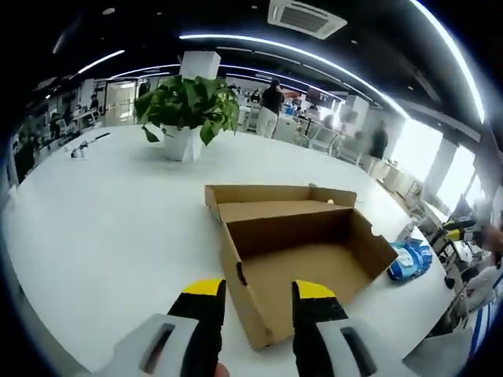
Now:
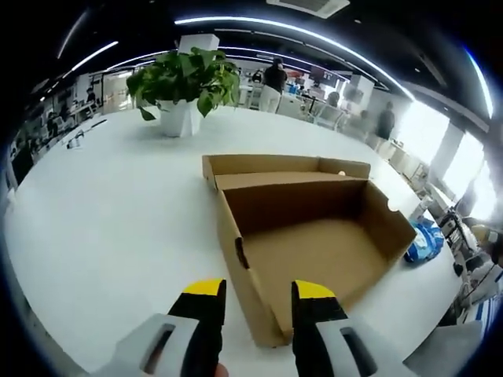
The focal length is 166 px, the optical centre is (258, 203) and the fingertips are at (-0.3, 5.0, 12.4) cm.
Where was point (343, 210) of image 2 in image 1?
[331, 236]
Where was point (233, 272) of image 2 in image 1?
[233, 290]
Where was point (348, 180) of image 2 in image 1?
[335, 209]
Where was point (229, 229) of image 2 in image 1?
[230, 255]
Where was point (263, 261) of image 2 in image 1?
[260, 281]
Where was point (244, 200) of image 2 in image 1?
[244, 229]
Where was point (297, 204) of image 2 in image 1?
[289, 231]
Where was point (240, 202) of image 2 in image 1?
[240, 231]
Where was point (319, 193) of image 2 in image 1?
[308, 222]
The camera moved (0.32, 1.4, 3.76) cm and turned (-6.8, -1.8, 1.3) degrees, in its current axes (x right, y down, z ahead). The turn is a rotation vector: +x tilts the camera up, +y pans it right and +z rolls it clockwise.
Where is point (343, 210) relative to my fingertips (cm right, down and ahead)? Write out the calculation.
Same point in image 1: (331, 236)
Lens distortion: small
Corrected for the turn = (331, 236) rotated by (6.8, 1.8, -1.3) degrees = (337, 215)
Disparity in x = 337 - 343 = -6 px, too small to triangulate
Depth ≈ 32.0 cm
Right of the camera ≈ 18.0 cm
Down from the camera ≈ 1.6 cm
From the fingertips = (right, down, depth) - fingertips = (18.0, 1.6, 32.0) - (-0.3, 5.0, 12.4) = (18.3, -3.4, 19.6) cm
Between the fingers? no
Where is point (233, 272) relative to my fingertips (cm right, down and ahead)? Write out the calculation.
Same point in image 1: (233, 290)
Lens distortion: too large to triangulate
Depth ≈ 16.6 cm
Right of the camera ≈ -2.7 cm
Down from the camera ≈ 7.5 cm
From the fingertips = (right, down, depth) - fingertips = (-2.7, 7.5, 16.6) - (-0.3, 5.0, 12.4) = (-2.4, 2.5, 4.2) cm
Between the fingers? no
